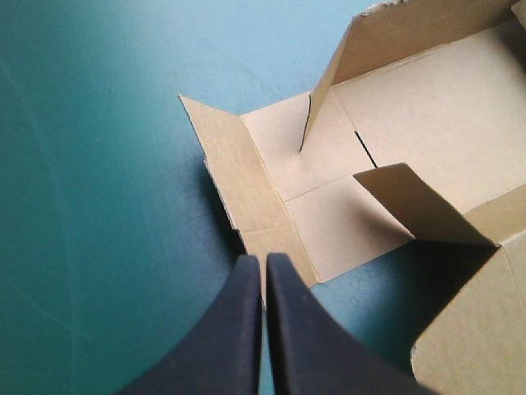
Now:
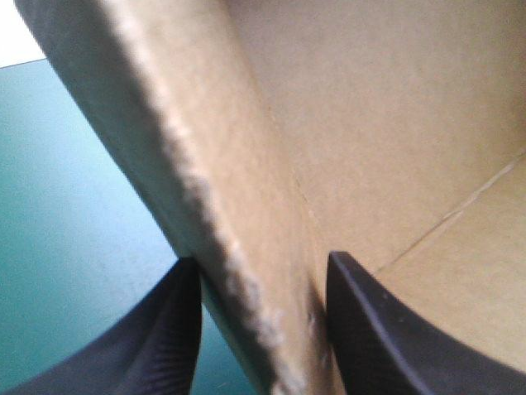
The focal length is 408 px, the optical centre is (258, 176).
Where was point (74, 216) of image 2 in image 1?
[266, 45]
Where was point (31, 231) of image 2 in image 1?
[233, 52]
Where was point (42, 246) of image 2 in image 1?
[243, 65]
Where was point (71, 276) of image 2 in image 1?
[266, 92]
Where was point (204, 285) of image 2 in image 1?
on the gripper
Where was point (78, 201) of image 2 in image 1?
[268, 34]
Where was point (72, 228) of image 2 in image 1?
[265, 55]
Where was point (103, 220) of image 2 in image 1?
[289, 52]
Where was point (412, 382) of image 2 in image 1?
on the gripper
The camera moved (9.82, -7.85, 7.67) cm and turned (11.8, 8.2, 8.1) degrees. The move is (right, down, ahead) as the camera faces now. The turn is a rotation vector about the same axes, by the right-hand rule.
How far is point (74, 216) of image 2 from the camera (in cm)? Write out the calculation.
Match in image 1: (266, 45)
Lens distortion: small
Without the rotation = (266, 45) rotated by (-11.8, -8.2, -8.1) degrees = (196, 136)
Parallax in x = 196 − 74 = 122 px
Pixels from centre = 196 − 258 = -62 px
Depth = (focal length × move right − pixels from centre × move ahead) / parallax = (408 × 9.82 − (-62) × 7.67) / 122 = (4006.56 − (-475.54)) / 122 = 4482.1 / 122 = 36.7 cm
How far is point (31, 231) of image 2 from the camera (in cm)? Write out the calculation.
Match in image 1: (233, 52)
Lens distortion: small
Without the rotation = (233, 52) rotated by (-11.8, -8.2, -8.1) degrees = (164, 146)
Parallax in x = 164 − 31 = 133 px
Pixels from centre = 164 − 258 = -94 px
Depth = (focal length × move right − pixels from centre × move ahead) / parallax = (408 × 9.82 − (-94) × 7.67) / 133 = (4006.56 − (-720.98)) / 133 = 4727.54 / 133 = 35.5 cm
